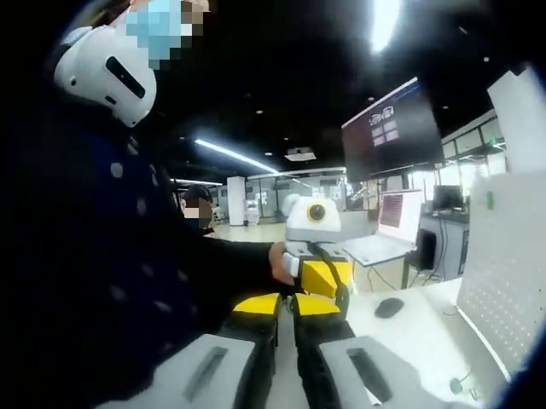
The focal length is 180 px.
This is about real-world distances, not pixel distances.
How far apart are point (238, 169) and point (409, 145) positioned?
5.642 m

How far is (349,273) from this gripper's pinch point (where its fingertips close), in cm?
4.7

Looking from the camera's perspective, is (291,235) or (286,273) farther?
(286,273)

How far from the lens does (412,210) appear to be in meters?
0.617

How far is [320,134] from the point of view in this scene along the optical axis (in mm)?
3785

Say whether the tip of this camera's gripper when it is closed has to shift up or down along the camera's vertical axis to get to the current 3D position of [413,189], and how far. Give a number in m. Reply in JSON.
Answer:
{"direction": "up", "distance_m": 0.140}

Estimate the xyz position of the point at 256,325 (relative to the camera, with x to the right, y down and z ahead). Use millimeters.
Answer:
(-12, 50, 65)

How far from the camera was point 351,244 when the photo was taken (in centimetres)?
81.5

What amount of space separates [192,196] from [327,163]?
4751 mm

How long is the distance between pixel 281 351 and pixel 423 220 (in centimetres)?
299.2

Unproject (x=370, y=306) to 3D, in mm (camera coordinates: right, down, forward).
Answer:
(269, 300, 454)

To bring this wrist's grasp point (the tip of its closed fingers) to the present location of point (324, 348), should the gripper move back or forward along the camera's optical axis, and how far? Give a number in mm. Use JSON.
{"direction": "back", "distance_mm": 73}

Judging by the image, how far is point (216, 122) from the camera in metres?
2.939

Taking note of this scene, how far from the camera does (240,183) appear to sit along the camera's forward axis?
5825mm

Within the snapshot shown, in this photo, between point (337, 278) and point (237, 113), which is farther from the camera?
point (237, 113)

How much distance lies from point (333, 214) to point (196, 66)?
248.4cm

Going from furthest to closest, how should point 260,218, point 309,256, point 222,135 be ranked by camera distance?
point 260,218 → point 222,135 → point 309,256

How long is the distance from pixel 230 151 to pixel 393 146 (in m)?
4.326

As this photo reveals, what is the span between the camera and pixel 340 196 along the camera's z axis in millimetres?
5258

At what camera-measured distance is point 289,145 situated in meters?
4.343

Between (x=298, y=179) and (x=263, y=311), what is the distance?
5.528m

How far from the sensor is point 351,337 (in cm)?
6.1

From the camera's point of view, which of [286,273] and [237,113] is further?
[237,113]

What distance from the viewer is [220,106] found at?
250.3cm

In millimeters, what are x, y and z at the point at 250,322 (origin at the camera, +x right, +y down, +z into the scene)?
(-15, 50, 67)

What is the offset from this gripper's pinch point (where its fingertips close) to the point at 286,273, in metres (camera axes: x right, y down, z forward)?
(-0.007, 0.048, 0.148)

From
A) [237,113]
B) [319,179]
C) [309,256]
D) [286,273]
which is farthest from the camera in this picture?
[319,179]
